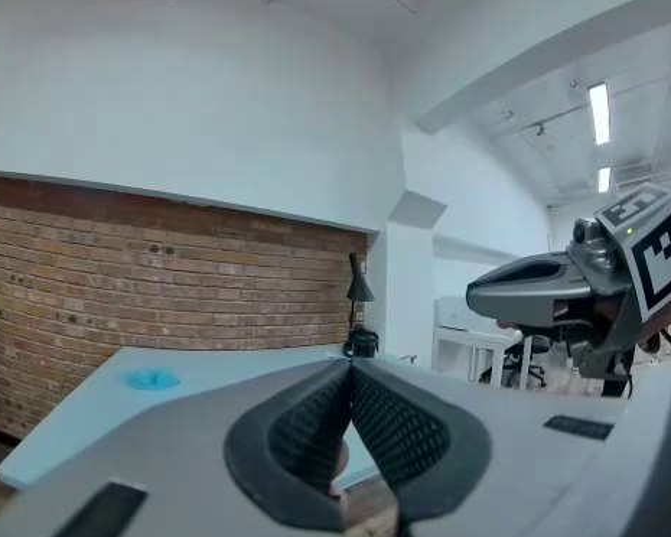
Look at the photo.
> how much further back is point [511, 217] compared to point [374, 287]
about 3.7 ft
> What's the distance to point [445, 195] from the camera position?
about 4.1 ft
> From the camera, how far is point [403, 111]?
about 4.1 ft
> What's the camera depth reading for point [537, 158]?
about 8.3 ft
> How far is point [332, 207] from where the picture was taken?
about 3.7 ft
